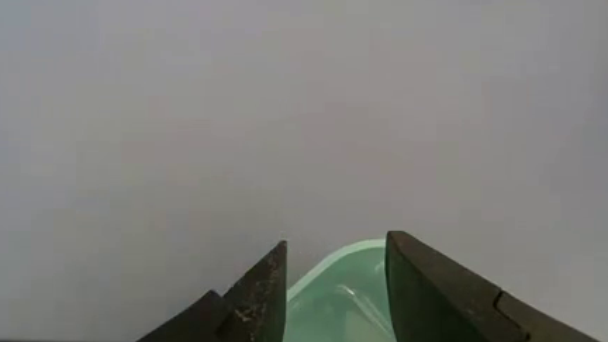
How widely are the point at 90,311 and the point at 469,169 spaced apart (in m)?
0.175

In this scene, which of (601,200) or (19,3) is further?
(601,200)

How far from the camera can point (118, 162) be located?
0.603ft

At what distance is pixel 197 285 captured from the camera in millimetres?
180

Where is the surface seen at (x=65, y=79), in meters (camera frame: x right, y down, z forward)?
(-0.101, -0.039, 0.187)

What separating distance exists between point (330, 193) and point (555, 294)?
0.375 ft

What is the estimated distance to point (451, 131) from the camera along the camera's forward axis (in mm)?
219

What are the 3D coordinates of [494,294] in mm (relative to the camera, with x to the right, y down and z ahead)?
(30, 20, 74)

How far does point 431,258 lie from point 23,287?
0.506ft

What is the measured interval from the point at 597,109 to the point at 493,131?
0.207ft

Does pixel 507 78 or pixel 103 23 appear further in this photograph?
pixel 507 78

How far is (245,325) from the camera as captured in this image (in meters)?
0.062

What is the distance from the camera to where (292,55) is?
21.1 cm

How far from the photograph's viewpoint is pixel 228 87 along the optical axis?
201 millimetres

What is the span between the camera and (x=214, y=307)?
0.067 meters

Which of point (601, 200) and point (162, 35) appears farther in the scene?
point (601, 200)

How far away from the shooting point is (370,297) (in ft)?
0.604
